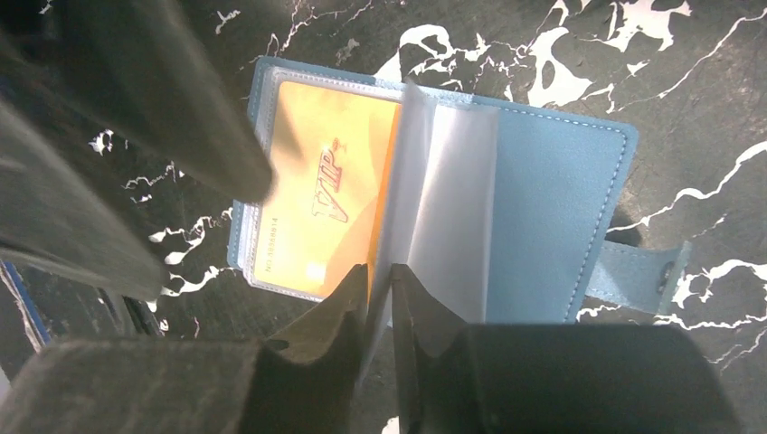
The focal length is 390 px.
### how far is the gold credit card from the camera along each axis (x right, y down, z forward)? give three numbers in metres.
(-0.020, -0.039, 0.157)

